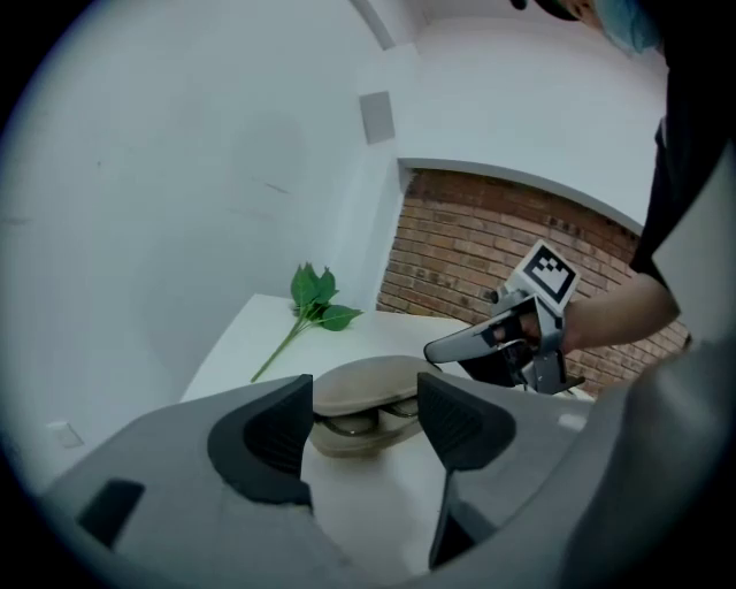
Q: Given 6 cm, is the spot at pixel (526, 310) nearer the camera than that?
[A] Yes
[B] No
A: B
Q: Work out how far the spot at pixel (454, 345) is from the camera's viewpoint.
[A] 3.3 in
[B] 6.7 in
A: B
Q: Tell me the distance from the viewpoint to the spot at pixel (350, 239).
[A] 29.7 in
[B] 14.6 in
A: A
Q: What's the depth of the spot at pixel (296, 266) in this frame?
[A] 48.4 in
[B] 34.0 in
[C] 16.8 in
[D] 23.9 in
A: D
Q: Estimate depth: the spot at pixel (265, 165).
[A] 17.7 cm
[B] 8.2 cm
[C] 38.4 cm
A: C
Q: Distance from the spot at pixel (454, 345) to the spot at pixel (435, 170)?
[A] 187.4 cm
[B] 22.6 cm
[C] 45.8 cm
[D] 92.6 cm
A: D
